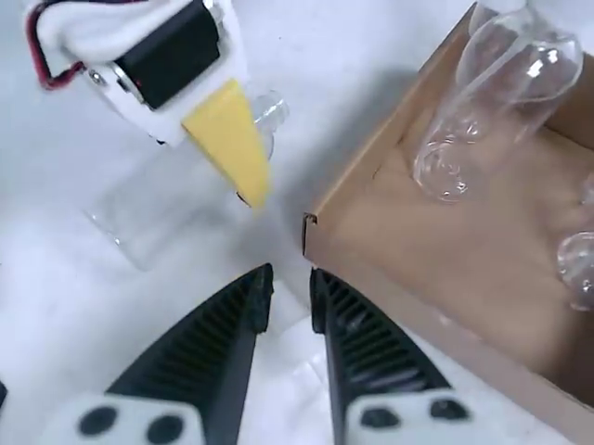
Which is nearer to the camera, would you say: pixel (113, 317) or pixel (309, 150)?
[A] pixel (309, 150)
[B] pixel (113, 317)

B

Checking: how far is the cardboard box near (483, 265) from my camera right now?
[A] 14.3 cm
[B] 22.9 cm

B

If I'm looking through this camera, how far away is pixel (451, 199)?
[A] 24.0 cm
[B] 101.0 cm
[C] 62.5 cm
[D] 38.7 cm

A

Work out how far the cardboard box near (483, 265) is from pixel (214, 253).
[A] 28.4 cm
[B] 14.5 cm
[C] 7.4 cm
[D] 3.8 cm

B

Check if pixel (30, 267) is closer to camera than pixel (185, 367).
[A] No
[B] Yes

A

